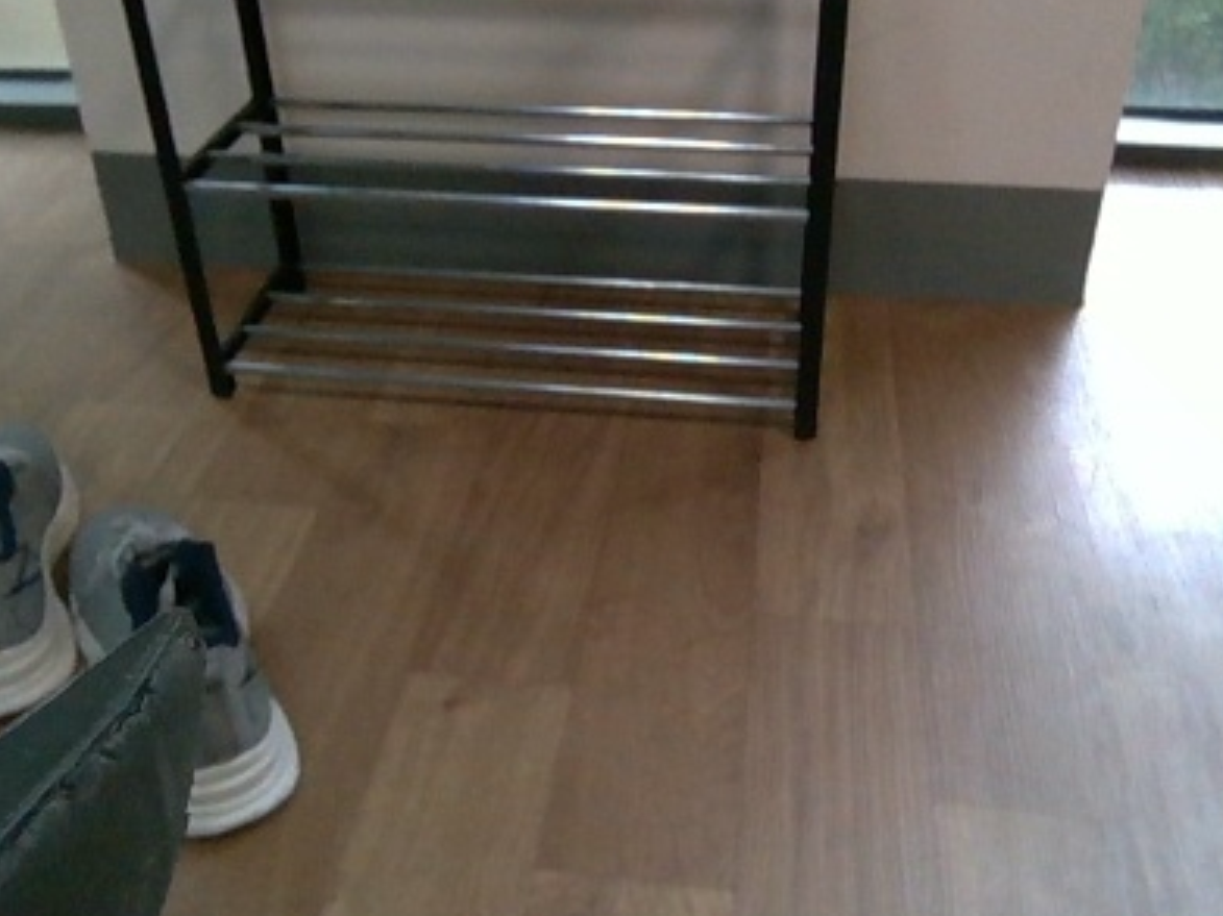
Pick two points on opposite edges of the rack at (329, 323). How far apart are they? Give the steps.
Actual size ≈ 50.7 cm
Edges: (126, 25), (846, 25)
Apparent size = 846 − 126 = 720 px
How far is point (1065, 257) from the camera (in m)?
1.136
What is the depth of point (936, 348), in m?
1.099
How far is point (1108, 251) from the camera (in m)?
1.242
